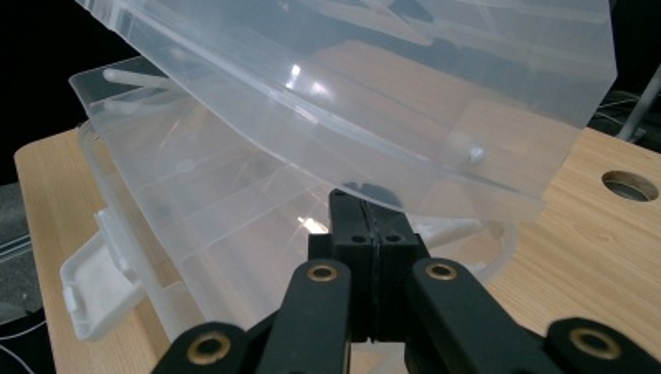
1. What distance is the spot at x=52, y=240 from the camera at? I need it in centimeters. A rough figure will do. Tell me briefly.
Somewhere near 35 cm.
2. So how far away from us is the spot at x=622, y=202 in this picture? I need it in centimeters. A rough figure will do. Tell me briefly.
Approximately 36 cm.
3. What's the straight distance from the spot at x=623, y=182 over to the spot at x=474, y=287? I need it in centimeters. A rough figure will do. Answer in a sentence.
I'd say 44 cm.
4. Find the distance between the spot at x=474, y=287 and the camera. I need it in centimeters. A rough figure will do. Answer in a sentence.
It's roughly 7 cm from the lens.
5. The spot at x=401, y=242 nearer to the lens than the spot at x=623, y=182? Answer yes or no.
yes
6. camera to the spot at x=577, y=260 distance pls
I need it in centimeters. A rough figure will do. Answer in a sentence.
The spot at x=577, y=260 sits about 31 cm away.
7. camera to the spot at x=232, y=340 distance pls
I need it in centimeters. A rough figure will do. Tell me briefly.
Somewhere near 5 cm.
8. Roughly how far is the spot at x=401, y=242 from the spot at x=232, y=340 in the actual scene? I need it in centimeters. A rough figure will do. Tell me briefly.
About 4 cm, straight-line.
